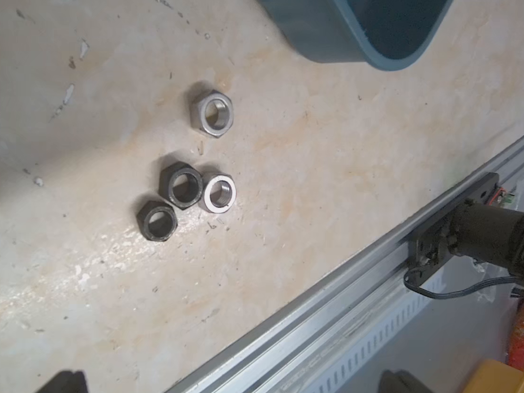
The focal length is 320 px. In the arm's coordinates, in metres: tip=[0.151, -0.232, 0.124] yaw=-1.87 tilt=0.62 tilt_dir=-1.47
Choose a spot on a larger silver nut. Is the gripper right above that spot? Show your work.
Larger silver nut: at (210, 109)
Going straight down, the gripper lands at: (118, 251)
Gap right in the image ~ 0.062 m
Gap up in the image ~ 0.077 m
Image right, in the arm's axes = (cos(yaw), sin(yaw)) = (cos(-1.87), sin(-1.87)) = (-0.295, -0.956)
Image up, in the arm's axes = (-sin(yaw), cos(yaw)) = (0.956, -0.295)
Move = gap right * image right + gap up * image up = 0.062 * (-0.295, -0.956) + 0.077 * (0.956, -0.295) = (0.055, -0.082) m
Target = tip + move = (0.151, -0.232) + (0.055, -0.082) = (0.206, -0.314) m
Length of the move = sqrt(0.055**2 + (-0.082)**2) = 0.099 m
Lined up (within 0.02 m)? 0.099 >= 0.02, so no
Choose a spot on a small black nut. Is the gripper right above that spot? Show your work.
Small black nut: at (157, 221)
Going straight down, the gripper lands at: (118, 251)
Gap right in the image ~ 0.022 m
Gap up in the image ~ 0.015 m
Image right, in the arm's axes = (cos(yaw), sin(yaw)) = (cos(-1.87), sin(-1.87)) = (-0.295, -0.956)
Image up, in the arm's axes = (-sin(yaw), cos(yaw)) = (0.956, -0.295)
Move = gap right * image right + gap up * image up = 0.022 * (-0.295, -0.956) + 0.015 * (0.956, -0.295) = (0.008, -0.025) m
Target = tip + move = (0.151, -0.232) + (0.008, -0.025) = (0.159, -0.257) m
Length of the move = sqrt(0.008**2 + (-0.025)**2) = 0.026 m
Lined up (within 0.02 m)? 0.026 >= 0.02, so no
